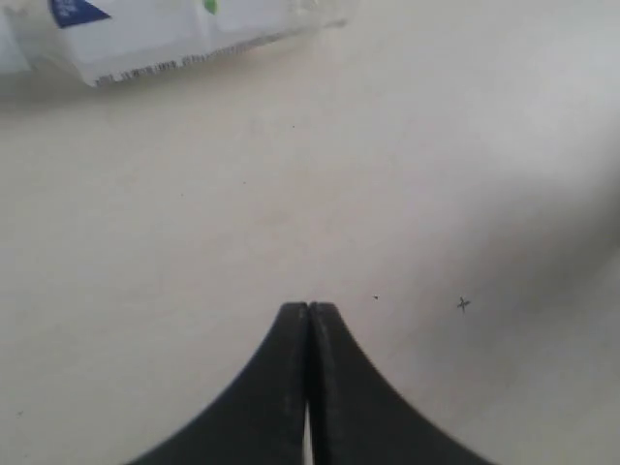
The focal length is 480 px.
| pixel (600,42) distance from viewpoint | 385 millimetres |
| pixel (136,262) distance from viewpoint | 278 millimetres |
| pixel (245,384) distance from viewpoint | 79 millimetres |
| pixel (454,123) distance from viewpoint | 342 millimetres |
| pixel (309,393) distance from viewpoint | 103 millimetres |
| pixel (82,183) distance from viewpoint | 283 millimetres |
